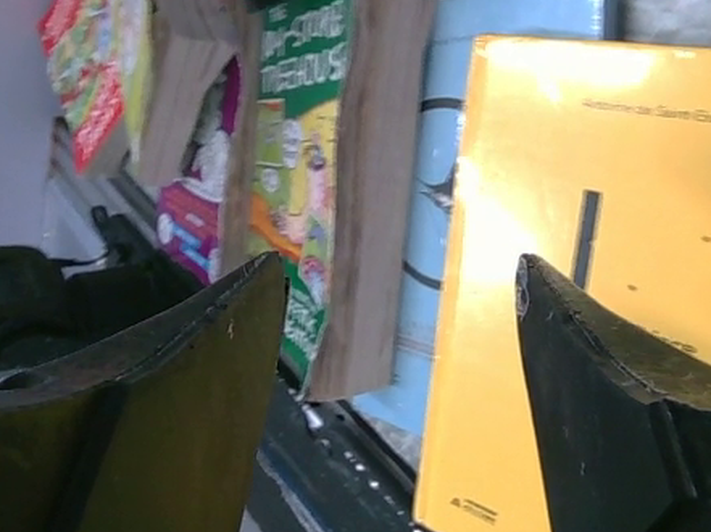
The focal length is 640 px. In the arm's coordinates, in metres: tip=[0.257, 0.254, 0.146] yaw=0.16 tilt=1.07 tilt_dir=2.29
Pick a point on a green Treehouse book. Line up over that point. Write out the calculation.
Green Treehouse book: pixel (303, 131)
Spot straight below the gripper: (616, 236)
Gap right in the picture ≈ -0.166 m
Gap up in the picture ≈ 0.043 m
Picture right, in the arm's axes = (cos(yaw), sin(yaw)) = (cos(0.16), sin(0.16)) = (0.987, 0.159)
Picture up, in the arm's axes = (-sin(yaw), cos(yaw)) = (-0.159, 0.987)
Move = gap right · picture right + gap up · picture up = -0.166 · (0.987, 0.159) + 0.043 · (-0.159, 0.987) = (-0.171, 0.016) m
New position = tip + move = (0.257, 0.254) + (-0.171, 0.016) = (0.086, 0.270) m
Length of the move = √((-0.171)² + 0.016²) = 0.172 m
Lined up before moving (within 0.02 m)? 0.172 ≥ 0.02, so no
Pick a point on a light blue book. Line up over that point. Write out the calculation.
Light blue book: pixel (529, 12)
Spot straight below the gripper: (616, 236)
Gap right in the picture ≈ -0.044 m
Gap up in the picture ≈ 0.088 m
Picture right, in the arm's axes = (cos(yaw), sin(yaw)) = (cos(0.16), sin(0.16)) = (0.987, 0.159)
Picture up, in the arm's axes = (-sin(yaw), cos(yaw)) = (-0.159, 0.987)
Move = gap right · picture right + gap up · picture up = -0.044 · (0.987, 0.159) + 0.088 · (-0.159, 0.987) = (-0.057, 0.080) m
New position = tip + move = (0.257, 0.254) + (-0.057, 0.080) = (0.200, 0.334) m
Length of the move = √((-0.057)² + 0.080²) = 0.098 m
Lined up before moving (within 0.02 m)? 0.098 ≥ 0.02, so no
